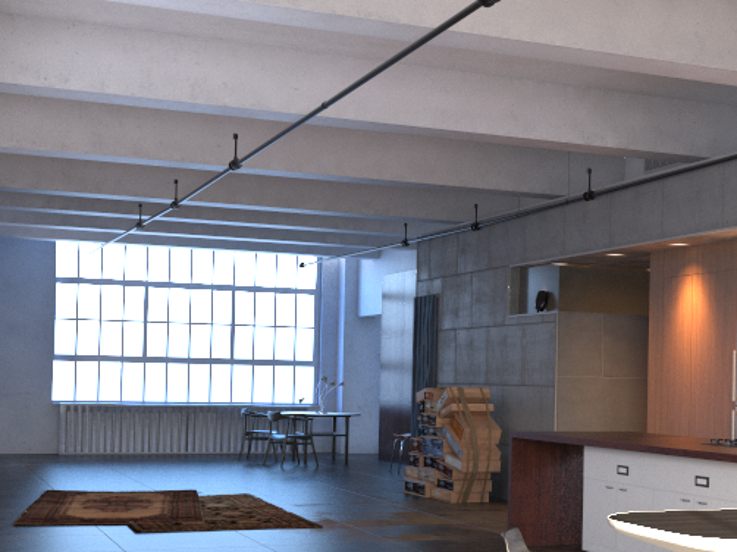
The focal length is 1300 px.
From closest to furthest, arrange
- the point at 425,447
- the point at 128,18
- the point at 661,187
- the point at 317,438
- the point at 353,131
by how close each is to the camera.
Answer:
1. the point at 128,18
2. the point at 661,187
3. the point at 353,131
4. the point at 425,447
5. the point at 317,438

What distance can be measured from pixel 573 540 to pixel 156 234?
1076cm

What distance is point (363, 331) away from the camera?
78.6 feet

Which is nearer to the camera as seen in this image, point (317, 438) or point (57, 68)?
point (57, 68)

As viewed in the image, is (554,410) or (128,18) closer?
(128,18)

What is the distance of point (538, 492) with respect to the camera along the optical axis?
10725 millimetres

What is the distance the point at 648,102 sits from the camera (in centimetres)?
1158

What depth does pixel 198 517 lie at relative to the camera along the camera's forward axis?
12464mm

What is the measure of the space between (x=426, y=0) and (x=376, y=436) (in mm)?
16728

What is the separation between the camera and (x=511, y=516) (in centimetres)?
1063

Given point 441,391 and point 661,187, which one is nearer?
point 661,187

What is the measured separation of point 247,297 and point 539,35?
16252 millimetres

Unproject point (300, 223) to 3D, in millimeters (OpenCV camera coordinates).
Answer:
(-931, -714, 18354)

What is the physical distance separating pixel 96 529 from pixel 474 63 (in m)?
5.23

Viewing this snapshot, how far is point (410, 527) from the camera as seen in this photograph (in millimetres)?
11964

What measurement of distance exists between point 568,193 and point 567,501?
3.96 m

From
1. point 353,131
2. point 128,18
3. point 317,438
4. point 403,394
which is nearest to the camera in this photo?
point 128,18

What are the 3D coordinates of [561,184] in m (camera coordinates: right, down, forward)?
(2.16, -1.03, 14.48)

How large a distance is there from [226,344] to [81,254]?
2.91 metres

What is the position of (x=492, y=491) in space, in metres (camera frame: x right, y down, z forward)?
(1.47, 2.55, 15.24)

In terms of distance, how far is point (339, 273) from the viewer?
24245 mm

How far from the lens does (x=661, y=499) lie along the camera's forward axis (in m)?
8.61

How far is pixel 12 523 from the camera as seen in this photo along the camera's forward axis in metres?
11.9
